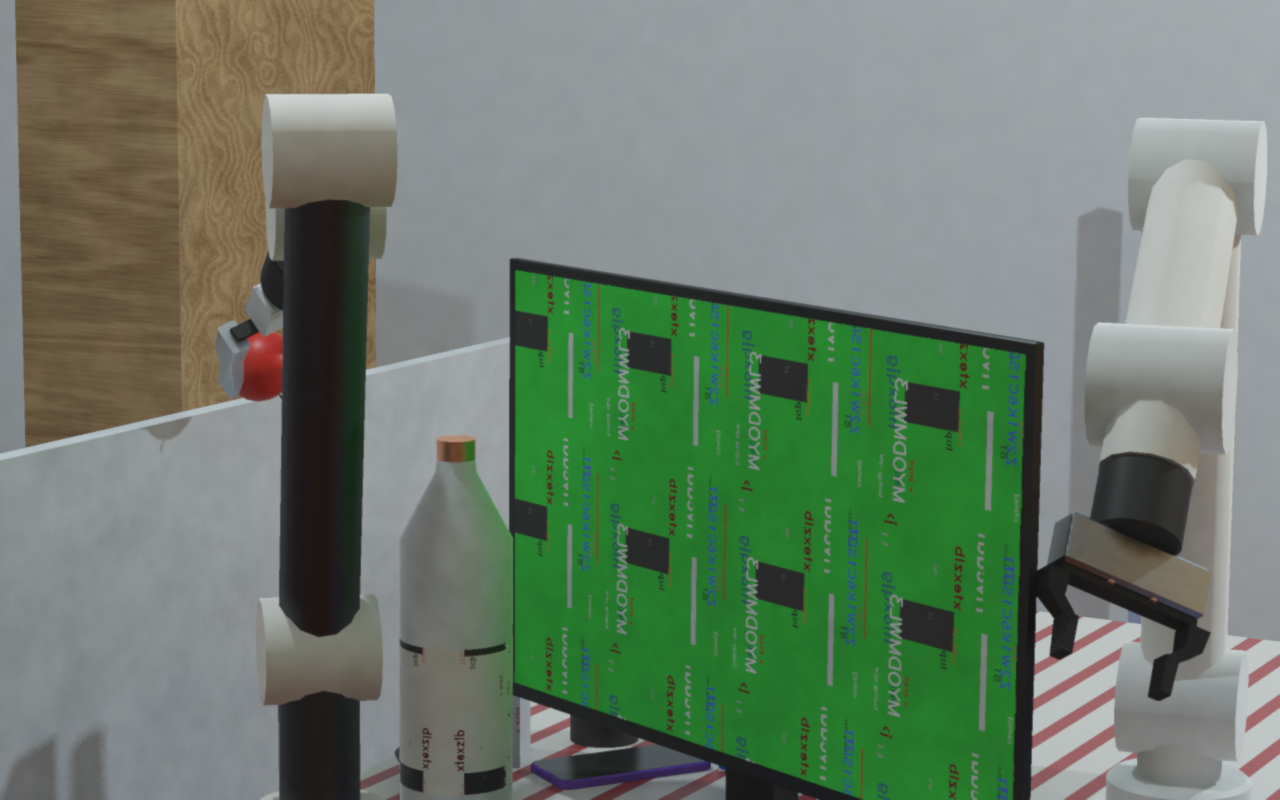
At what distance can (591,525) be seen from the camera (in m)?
2.435

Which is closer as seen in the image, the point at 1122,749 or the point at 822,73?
the point at 1122,749

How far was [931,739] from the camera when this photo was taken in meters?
2.155

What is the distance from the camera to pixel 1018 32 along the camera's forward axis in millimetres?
4733

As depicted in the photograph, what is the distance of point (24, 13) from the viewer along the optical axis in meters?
3.659

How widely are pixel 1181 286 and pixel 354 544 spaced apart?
635 millimetres

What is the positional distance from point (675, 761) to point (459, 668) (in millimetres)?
301

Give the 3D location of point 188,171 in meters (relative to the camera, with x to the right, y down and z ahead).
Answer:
(-0.524, -0.265, 3.598)

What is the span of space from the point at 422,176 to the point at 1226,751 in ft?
8.928

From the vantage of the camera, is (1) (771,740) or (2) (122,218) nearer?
(1) (771,740)

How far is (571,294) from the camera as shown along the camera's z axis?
242.7 centimetres

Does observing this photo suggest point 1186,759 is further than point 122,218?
No

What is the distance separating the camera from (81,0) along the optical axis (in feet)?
11.862

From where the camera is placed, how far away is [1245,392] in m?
4.752

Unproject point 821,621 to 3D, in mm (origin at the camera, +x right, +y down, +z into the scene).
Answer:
(131, 160, 2233)

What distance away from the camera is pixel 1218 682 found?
242.1cm

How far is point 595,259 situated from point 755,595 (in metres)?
2.659

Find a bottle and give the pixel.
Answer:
[456, 637]
